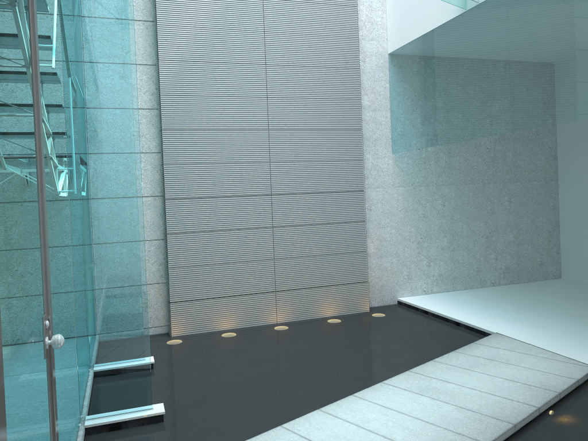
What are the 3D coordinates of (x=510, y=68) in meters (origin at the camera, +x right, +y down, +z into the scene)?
(1.62, -1.01, 3.81)

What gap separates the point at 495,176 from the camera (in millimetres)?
5950

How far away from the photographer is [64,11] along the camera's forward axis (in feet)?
8.92

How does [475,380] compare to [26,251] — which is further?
[475,380]

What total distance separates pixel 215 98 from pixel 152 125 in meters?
0.63

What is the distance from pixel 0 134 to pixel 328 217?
13.1ft

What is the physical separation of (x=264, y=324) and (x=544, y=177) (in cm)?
387

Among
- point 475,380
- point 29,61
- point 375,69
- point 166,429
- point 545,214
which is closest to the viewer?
point 29,61

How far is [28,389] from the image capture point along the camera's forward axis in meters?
1.41

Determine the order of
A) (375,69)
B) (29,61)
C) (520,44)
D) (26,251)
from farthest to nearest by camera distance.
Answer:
1. (375,69)
2. (520,44)
3. (29,61)
4. (26,251)

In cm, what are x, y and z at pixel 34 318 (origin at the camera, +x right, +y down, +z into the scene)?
(-79, 35, 155)

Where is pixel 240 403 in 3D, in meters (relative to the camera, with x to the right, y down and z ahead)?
(-0.32, 1.20, 3.04)

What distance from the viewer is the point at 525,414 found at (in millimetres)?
2613

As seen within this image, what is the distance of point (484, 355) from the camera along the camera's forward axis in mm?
3540

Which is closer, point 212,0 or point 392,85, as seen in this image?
point 212,0

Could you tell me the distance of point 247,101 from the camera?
480 centimetres

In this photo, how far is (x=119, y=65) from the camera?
9.22 feet

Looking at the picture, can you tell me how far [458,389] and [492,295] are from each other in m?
2.76

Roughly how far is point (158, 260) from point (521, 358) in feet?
10.2

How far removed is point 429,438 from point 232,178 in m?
2.96

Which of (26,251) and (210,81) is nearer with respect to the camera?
(26,251)

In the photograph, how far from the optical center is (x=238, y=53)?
4766mm

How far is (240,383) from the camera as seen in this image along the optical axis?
3.38 metres
